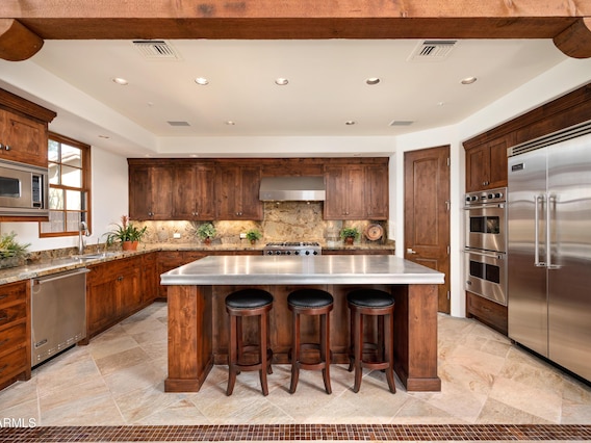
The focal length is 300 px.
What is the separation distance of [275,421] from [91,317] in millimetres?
2634

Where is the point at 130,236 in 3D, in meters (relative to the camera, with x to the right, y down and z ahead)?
(-2.64, 0.24, 4.71)

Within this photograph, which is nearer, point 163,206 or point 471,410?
point 471,410

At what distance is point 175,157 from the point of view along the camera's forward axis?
17.1 ft

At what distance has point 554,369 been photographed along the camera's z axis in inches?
106

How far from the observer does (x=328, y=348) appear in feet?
7.48

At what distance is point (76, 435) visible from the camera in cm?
191

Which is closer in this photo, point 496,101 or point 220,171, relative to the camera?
point 496,101

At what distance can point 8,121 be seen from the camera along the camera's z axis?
2.59 m

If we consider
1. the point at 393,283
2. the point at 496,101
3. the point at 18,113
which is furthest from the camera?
the point at 496,101

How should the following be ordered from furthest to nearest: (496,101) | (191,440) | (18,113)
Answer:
(496,101) → (18,113) → (191,440)

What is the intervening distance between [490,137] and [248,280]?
11.1ft

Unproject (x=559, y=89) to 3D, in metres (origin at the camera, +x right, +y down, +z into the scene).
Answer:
(2.34, -1.17, 2.62)

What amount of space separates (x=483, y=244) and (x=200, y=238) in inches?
179

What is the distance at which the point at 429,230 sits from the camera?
4.37 m

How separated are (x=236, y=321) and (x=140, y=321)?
2.34m

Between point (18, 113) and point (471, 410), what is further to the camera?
point (18, 113)

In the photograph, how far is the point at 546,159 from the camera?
9.00 ft

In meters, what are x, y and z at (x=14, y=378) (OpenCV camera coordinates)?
(-2.36, 1.31, 2.47)

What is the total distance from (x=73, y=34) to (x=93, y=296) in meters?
2.76

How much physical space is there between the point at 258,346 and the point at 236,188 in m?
3.16

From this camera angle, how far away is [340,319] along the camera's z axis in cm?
274

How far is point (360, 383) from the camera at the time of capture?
2.32 metres
